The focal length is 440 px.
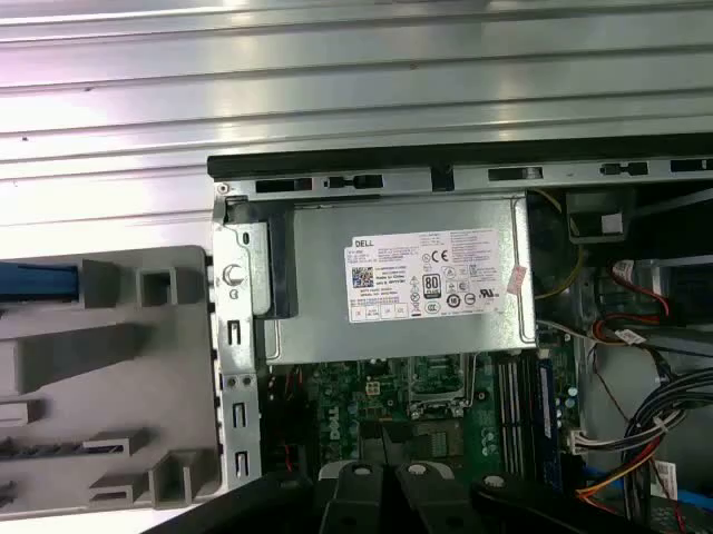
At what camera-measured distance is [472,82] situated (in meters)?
0.39

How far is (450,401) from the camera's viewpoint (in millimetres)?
355

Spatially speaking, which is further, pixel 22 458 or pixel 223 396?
pixel 22 458

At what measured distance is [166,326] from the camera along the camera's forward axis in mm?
366

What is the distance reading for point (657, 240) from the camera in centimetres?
28.6

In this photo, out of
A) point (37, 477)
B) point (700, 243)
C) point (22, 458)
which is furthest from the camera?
point (37, 477)

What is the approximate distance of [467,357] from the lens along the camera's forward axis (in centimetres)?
35.5

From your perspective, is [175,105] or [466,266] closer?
[466,266]

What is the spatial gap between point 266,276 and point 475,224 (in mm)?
106

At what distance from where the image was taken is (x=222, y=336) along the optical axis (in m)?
0.20

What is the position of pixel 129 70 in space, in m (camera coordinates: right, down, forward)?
(-0.195, -0.176, 0.382)

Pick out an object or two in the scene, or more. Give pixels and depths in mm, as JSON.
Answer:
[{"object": "green motherboard", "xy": [412, 402], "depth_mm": 352}]

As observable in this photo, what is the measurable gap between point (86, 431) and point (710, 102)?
0.61m

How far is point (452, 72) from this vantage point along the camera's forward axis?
1.275 feet

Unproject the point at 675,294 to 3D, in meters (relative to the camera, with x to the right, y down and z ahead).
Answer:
(0.220, 0.015, 0.299)

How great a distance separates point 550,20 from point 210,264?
1.220 ft

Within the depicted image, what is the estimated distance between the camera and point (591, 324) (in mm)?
359

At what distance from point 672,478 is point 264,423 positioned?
301 mm
